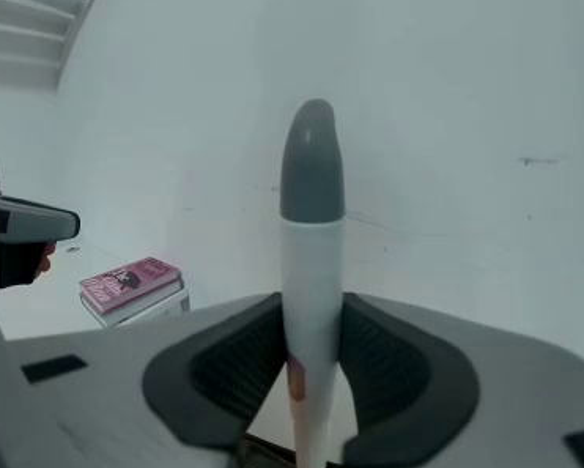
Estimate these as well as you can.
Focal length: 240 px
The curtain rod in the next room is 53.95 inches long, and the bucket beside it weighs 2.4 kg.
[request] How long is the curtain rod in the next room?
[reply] The curtain rod is 53.95 inches long.
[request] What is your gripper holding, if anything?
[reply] A white pen-like object with a grey end
[request] Is pixel (269, 40) at a shallower depth than pixel (133, 308)? Reply YES or NO.
[reply] YES
[request] Could you figure out which of pixel (487, 76) and pixel (205, 62) is farther away?
[reply] pixel (205, 62)
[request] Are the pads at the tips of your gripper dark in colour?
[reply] Yes, the gripper's pads are black.
[request] How much farther away does pixel (329, 378) sit than the spot at (314, 215)? Answer in m. No need to be exact.
[reply] around 0.03m
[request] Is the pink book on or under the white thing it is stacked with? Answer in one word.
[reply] On
